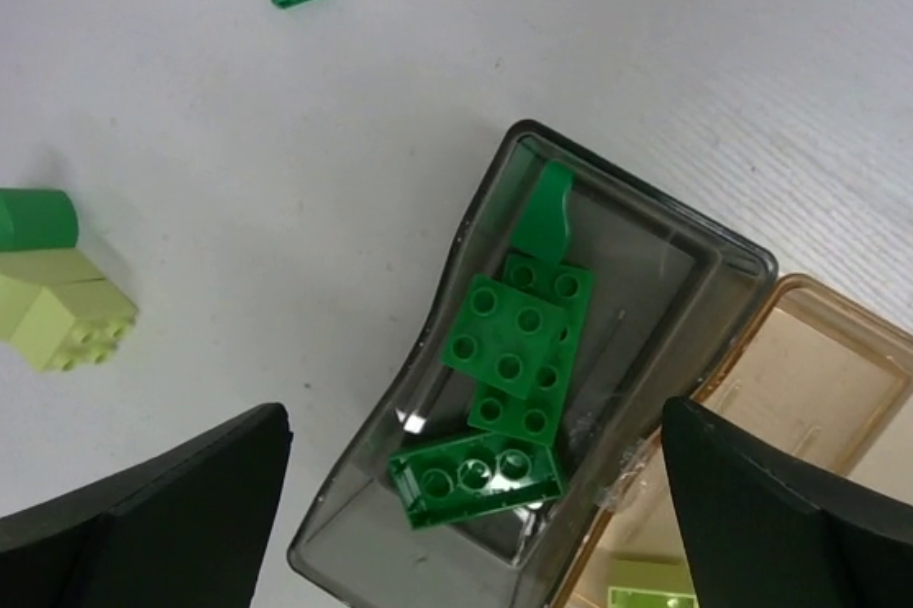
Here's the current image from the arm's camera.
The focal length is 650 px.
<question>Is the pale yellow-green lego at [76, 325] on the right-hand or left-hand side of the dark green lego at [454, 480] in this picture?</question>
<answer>left</answer>
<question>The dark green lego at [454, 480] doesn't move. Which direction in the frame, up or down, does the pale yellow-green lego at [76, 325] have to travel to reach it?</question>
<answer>down</answer>
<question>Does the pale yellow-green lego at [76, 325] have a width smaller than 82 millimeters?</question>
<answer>yep</answer>
